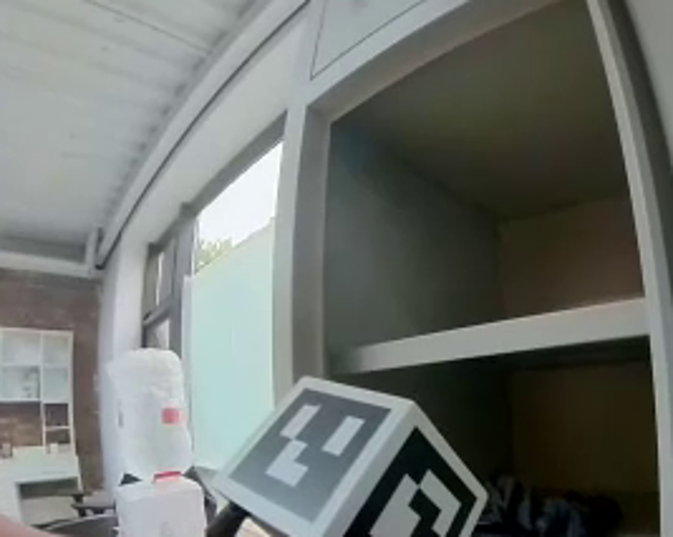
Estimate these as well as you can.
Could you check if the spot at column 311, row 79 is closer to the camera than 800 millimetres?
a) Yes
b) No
a)
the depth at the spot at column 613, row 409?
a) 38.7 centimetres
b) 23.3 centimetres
a)
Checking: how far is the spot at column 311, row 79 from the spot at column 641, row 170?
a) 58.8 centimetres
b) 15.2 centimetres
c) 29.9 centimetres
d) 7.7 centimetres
c)
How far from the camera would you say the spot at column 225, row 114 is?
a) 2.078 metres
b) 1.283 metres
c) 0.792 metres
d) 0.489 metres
a)
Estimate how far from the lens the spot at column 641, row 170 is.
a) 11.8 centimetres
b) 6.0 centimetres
a)
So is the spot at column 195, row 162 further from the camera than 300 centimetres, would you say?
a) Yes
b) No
b)
